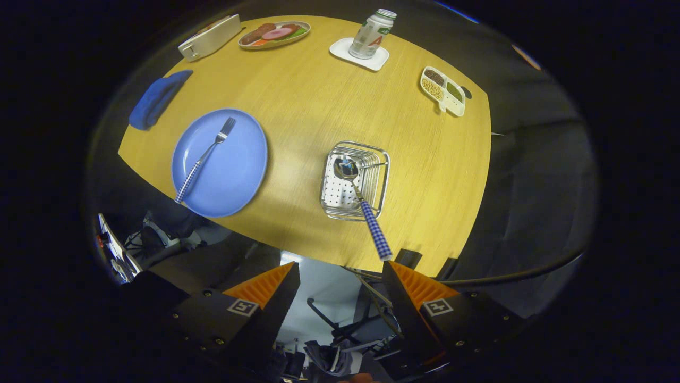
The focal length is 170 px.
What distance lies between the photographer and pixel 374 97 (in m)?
0.301

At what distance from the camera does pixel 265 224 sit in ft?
0.968

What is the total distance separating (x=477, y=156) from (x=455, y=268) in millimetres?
371

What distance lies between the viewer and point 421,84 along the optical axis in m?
0.308

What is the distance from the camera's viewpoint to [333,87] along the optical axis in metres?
0.282

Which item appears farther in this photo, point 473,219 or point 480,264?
point 480,264

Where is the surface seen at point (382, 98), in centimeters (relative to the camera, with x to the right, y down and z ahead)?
(8.0, -24.1, 30.4)

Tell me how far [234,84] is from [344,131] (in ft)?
0.922

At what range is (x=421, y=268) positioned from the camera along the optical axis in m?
0.374

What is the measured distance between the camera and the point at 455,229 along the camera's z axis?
383 mm

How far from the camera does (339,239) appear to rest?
0.324m

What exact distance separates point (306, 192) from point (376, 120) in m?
0.210

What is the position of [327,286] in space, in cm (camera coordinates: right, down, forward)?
(-11.8, 70.3, 107.1)

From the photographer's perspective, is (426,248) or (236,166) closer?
(236,166)

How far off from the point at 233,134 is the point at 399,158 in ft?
1.063

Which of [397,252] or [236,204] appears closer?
[236,204]

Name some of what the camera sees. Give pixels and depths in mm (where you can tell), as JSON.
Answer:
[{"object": "oval dish", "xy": [274, 34]}, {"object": "table", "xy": [319, 106], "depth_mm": 283}, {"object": "spoon", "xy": [361, 205], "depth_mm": 225}, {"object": "wire cutlery holder", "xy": [339, 193]}]

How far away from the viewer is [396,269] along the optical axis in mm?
127
